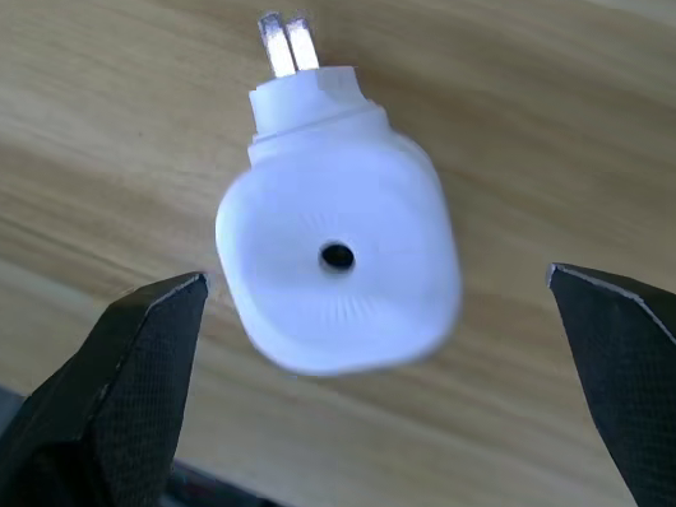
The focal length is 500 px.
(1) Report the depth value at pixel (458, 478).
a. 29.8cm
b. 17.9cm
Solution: b. 17.9cm
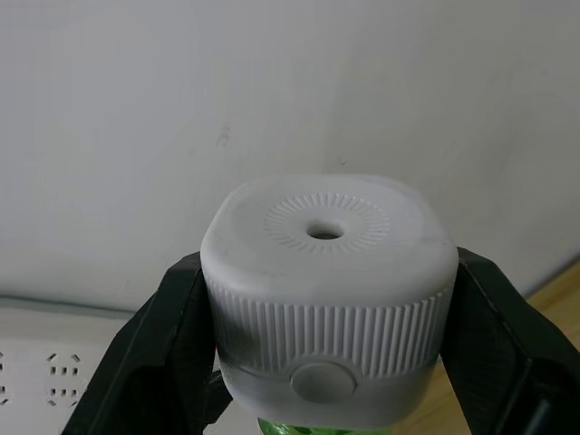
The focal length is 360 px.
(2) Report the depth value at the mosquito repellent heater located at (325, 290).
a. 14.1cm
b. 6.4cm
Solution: b. 6.4cm
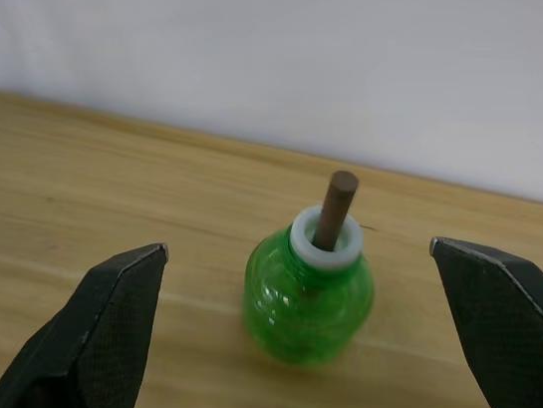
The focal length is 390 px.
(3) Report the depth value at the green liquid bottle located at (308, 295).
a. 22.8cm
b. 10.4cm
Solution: b. 10.4cm
